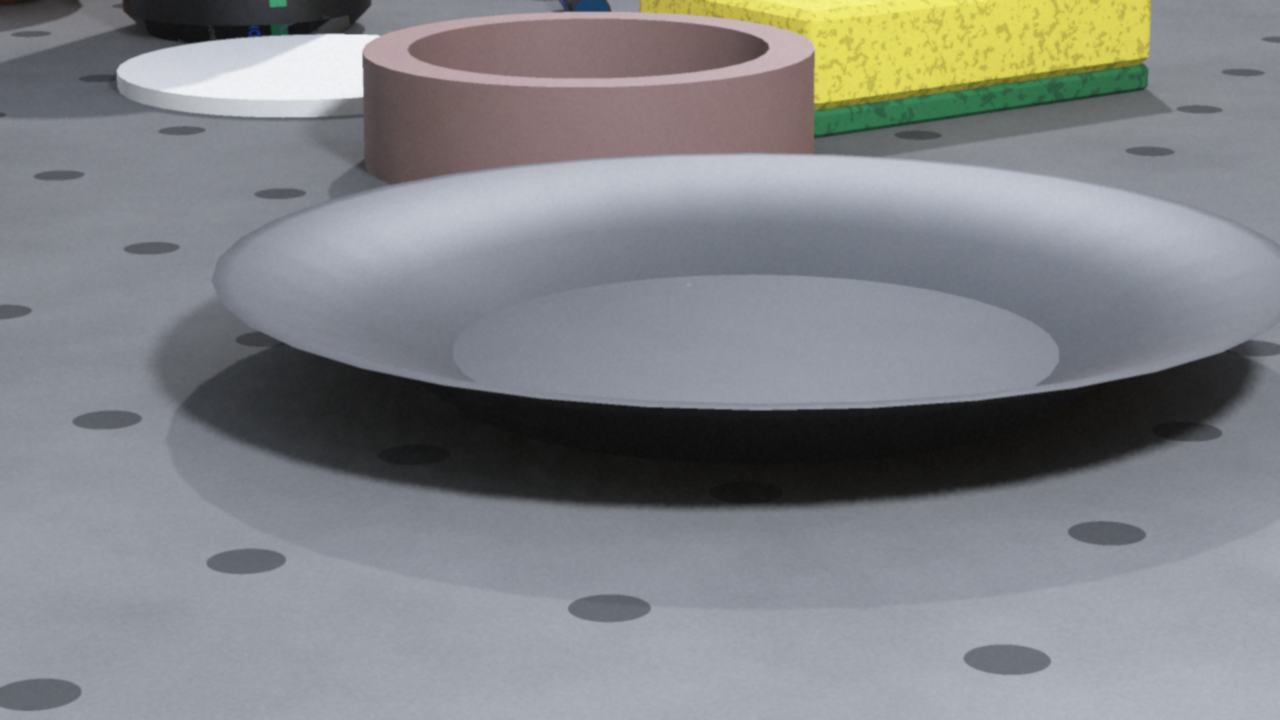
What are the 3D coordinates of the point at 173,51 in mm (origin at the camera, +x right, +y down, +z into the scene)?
(-115, -76, 780)

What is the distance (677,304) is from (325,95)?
0.692ft

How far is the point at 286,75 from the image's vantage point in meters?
0.747

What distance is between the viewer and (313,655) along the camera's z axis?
382 mm

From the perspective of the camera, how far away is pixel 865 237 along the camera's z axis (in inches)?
21.96

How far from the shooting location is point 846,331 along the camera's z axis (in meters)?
0.515

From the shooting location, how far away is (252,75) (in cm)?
74.7

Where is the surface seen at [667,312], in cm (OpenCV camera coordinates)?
(0.5, -0.8, 52.7)

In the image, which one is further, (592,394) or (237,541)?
(592,394)

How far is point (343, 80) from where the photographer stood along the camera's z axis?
74.0 centimetres

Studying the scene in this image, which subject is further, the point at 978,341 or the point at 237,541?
the point at 978,341

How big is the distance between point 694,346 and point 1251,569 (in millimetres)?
121

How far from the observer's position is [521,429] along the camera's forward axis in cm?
46.7

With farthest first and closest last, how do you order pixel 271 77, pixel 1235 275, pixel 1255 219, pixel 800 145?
1. pixel 271 77
2. pixel 800 145
3. pixel 1255 219
4. pixel 1235 275

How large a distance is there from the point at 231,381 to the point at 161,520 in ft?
0.233

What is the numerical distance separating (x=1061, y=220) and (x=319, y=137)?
207mm

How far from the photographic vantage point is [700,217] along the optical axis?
56.5cm
